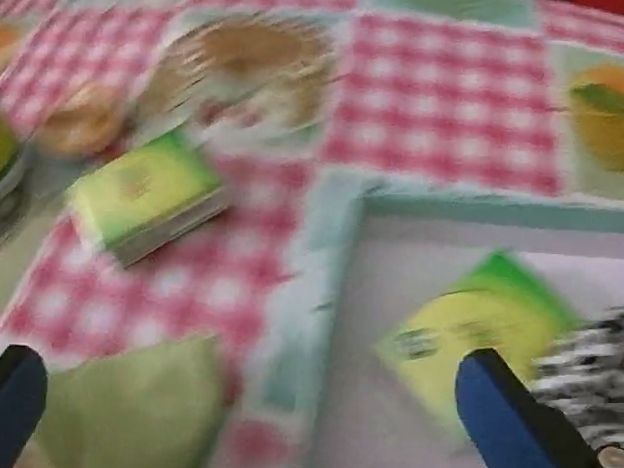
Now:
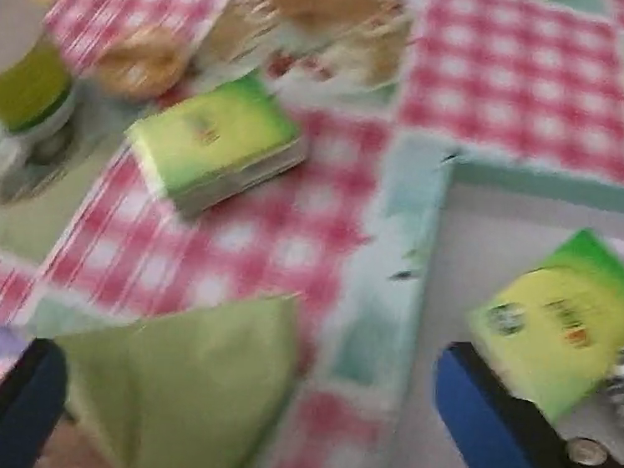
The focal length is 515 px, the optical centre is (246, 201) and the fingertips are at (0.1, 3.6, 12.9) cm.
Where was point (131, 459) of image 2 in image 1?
out of view
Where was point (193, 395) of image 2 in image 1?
[129, 428]
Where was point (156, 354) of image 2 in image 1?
[94, 394]
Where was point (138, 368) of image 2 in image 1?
[79, 406]
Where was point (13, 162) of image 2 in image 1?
out of view
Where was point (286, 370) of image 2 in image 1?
[213, 402]
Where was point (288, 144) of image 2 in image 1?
[211, 193]
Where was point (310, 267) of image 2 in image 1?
[237, 305]
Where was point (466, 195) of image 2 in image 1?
[381, 227]
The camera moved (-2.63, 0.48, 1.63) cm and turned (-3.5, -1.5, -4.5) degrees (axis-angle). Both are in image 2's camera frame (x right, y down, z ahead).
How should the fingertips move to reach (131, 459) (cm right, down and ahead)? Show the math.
Match in image 1: out of view, so can't triangulate
Depth ≈ 13.4 cm
Right of the camera ≈ -3.4 cm
Down from the camera ≈ 7.5 cm
Offset = (right, down, depth) - fingertips = (-3.4, 7.5, 13.4) - (0.1, 3.6, 12.9) = (-3.5, 3.9, 0.5) cm
Between the fingers? no
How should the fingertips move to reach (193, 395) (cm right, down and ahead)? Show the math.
Match in image 1: (129, 428)
Lens distortion: too large to triangulate
Depth ≈ 15.3 cm
Right of the camera ≈ -1.7 cm
Down from the camera ≈ 6.1 cm
Offset = (right, down, depth) - fingertips = (-1.7, 6.1, 15.3) - (0.1, 3.6, 12.9) = (-1.8, 2.5, 2.4) cm
Between the fingers? no
